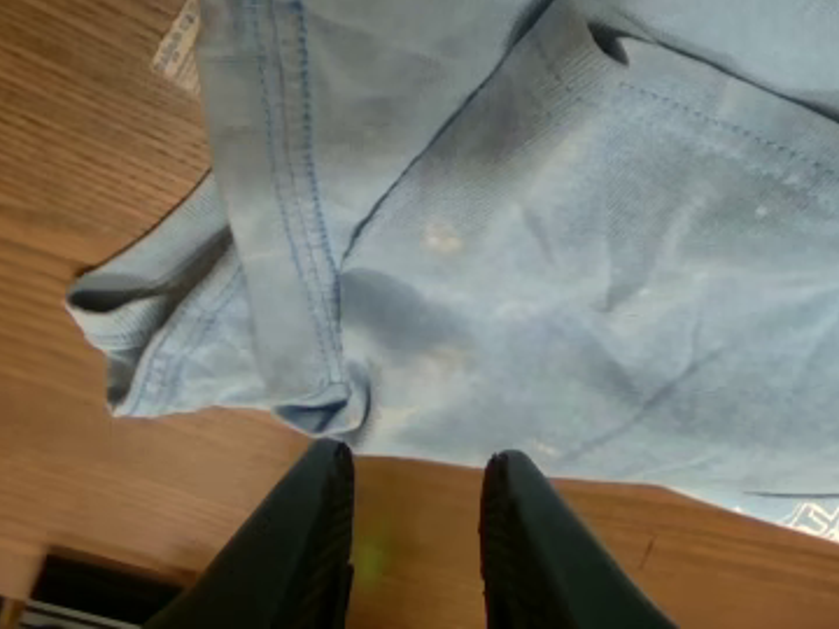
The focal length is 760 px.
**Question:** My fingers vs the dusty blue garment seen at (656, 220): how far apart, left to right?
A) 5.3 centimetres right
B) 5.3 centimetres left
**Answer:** A)

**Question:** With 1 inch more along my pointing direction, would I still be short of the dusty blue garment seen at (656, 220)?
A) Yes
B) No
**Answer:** A)

